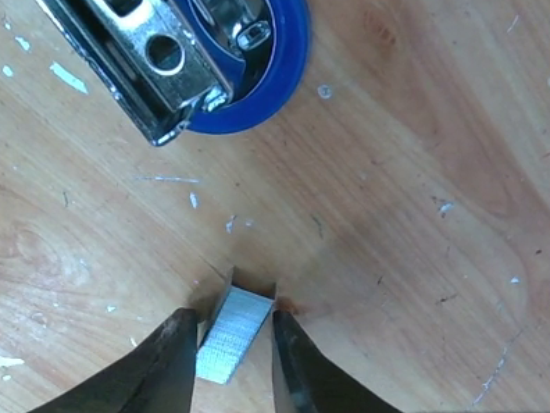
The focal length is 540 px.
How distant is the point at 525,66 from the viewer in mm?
109

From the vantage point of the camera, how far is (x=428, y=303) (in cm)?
14.3

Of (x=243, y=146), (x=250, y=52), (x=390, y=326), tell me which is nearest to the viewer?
(x=250, y=52)

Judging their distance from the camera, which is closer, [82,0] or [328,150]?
[82,0]

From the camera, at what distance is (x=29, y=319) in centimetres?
15.5

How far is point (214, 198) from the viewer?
129 millimetres

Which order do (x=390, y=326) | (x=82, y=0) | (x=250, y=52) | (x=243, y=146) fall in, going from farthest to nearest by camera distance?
(x=390, y=326) > (x=243, y=146) > (x=250, y=52) > (x=82, y=0)

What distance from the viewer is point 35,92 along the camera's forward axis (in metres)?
0.12

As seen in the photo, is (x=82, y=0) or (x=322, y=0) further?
(x=322, y=0)

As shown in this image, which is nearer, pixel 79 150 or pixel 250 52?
pixel 250 52

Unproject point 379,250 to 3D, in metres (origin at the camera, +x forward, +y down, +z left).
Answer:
(0.135, 0.011, -0.026)

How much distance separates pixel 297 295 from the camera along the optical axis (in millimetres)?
144

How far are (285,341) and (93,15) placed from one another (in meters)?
0.07

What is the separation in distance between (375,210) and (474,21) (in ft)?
0.15

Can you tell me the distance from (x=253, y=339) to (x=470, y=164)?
0.235 feet

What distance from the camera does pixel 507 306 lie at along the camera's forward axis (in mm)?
141

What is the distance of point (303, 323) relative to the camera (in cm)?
14.9

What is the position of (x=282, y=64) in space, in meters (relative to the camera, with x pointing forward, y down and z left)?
(0.104, -0.026, -0.001)

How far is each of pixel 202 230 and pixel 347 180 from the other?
3.8 cm

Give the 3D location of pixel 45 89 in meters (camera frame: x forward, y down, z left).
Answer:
(0.118, -0.025, 0.050)

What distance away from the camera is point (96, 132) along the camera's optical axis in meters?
0.12

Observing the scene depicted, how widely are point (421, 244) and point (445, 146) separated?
26 mm
